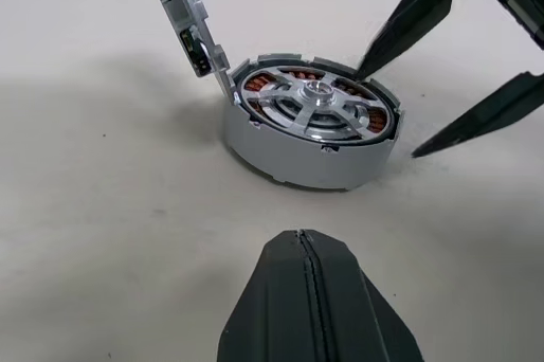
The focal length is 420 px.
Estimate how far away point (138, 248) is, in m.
0.161
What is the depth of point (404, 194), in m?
0.219
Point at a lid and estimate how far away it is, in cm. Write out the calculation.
Pixel: (186, 12)
Edges: (175, 32), (205, 18)
Size in the image = √((205 - 175)² + (32 - 18)²) = 33 px
Actual size ≈ 1.3 cm
Depth = focal length × actual size / size in the image = 420 × 1.3 / 33 = 16.5 cm
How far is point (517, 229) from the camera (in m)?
0.214
